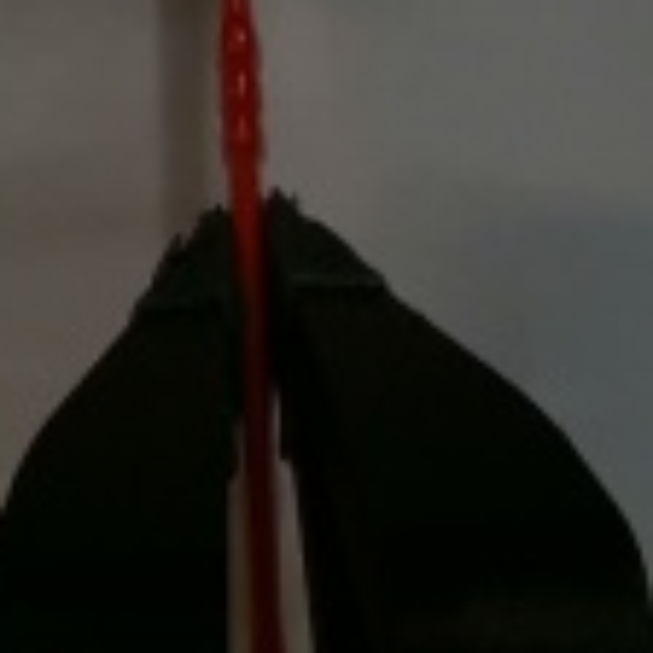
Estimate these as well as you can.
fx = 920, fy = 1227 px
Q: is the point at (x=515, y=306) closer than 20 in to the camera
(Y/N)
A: Y.
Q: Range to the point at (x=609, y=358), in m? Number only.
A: 0.192
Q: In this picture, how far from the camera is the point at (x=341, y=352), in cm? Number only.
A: 10.3
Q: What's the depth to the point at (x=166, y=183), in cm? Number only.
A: 19.8
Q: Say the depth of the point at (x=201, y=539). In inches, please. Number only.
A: 3.0
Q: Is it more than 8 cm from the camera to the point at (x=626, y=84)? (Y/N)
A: Y.
